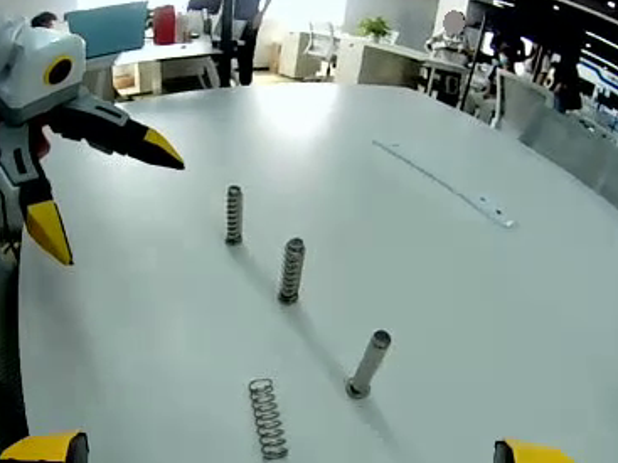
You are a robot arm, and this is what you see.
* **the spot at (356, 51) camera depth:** 335.9 cm
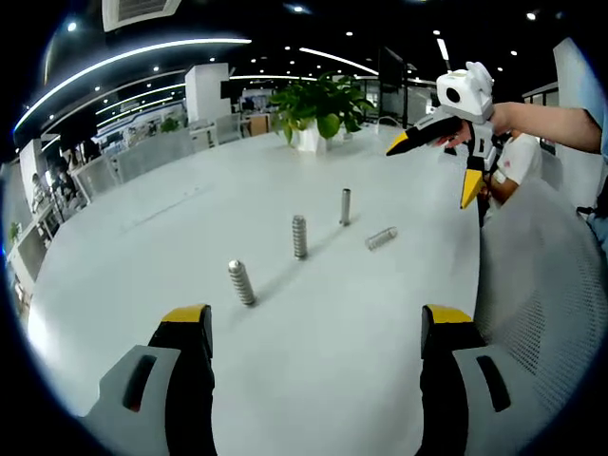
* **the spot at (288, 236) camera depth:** 29.4 cm
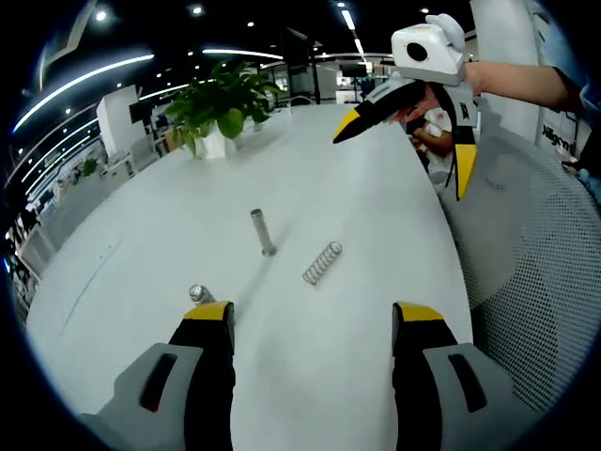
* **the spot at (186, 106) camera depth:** 43.7 cm
